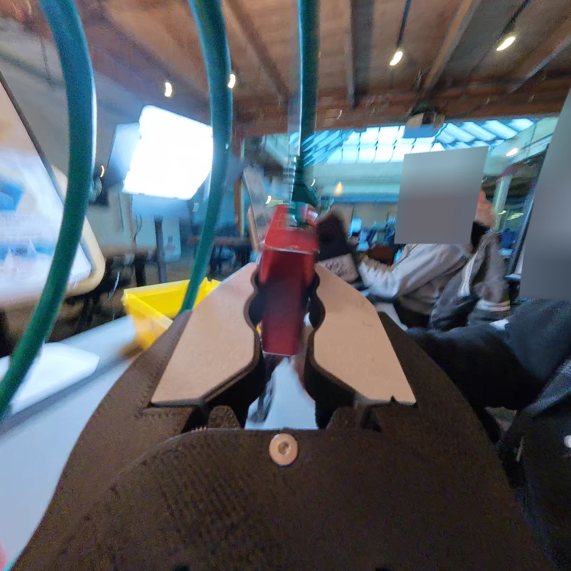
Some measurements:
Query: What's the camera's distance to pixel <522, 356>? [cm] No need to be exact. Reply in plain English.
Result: 32cm, roughly.
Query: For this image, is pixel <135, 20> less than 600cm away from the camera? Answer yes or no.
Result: Yes
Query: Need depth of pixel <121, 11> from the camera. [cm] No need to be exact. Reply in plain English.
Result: Maybe 286cm.
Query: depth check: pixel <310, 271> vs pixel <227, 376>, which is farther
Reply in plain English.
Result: Pixel <310, 271> is more distant.
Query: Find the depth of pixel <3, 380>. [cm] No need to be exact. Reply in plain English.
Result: 8cm.
